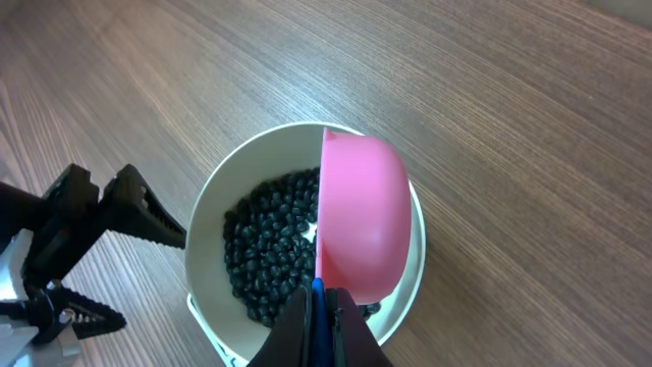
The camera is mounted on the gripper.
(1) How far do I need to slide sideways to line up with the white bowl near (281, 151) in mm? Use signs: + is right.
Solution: -34
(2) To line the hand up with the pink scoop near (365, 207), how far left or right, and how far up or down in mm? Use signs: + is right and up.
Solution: 16, 12
